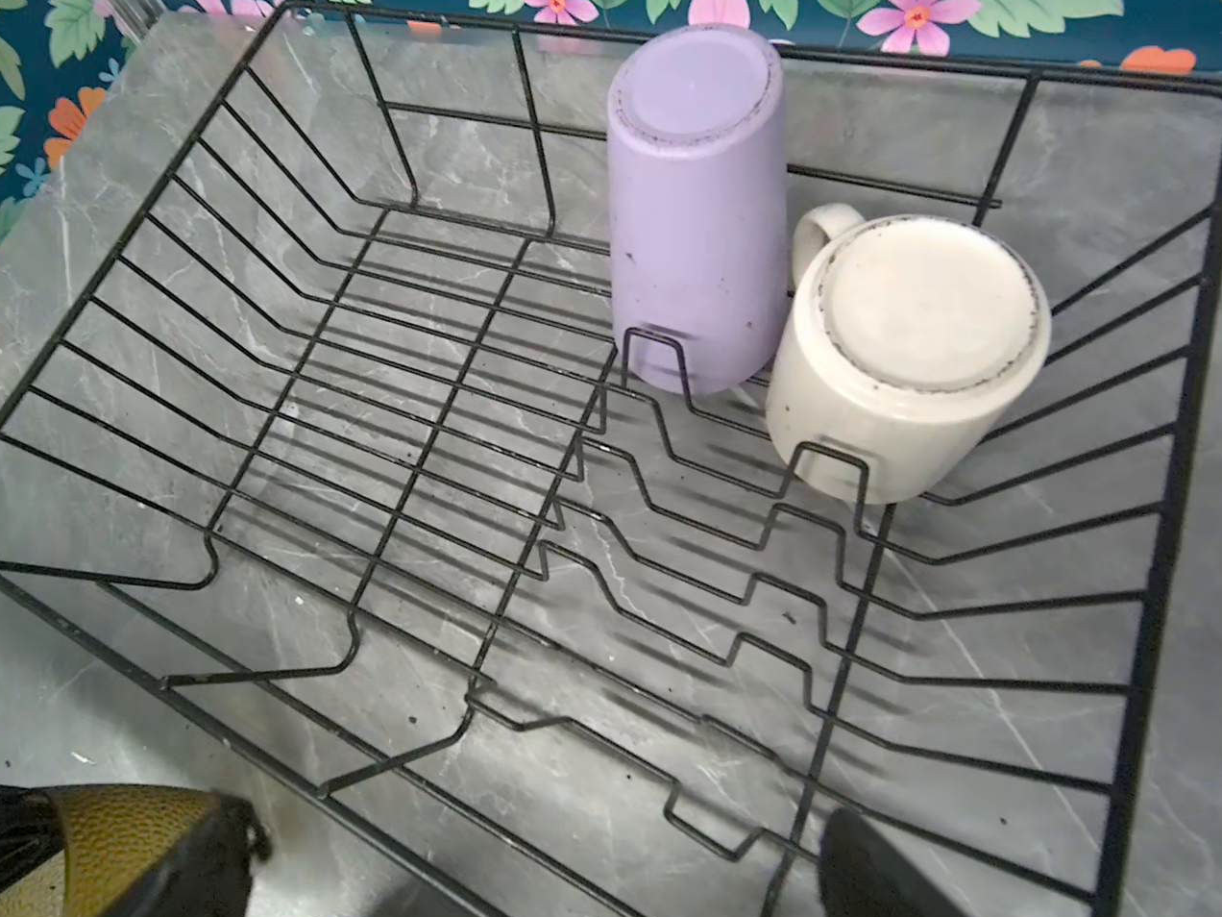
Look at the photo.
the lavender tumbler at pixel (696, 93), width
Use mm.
67 millimetres

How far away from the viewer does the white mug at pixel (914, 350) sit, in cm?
22.1 centimetres

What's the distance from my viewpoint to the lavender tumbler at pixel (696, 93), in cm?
22.2 centimetres

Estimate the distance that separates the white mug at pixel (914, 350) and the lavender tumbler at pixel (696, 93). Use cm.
11.1 centimetres

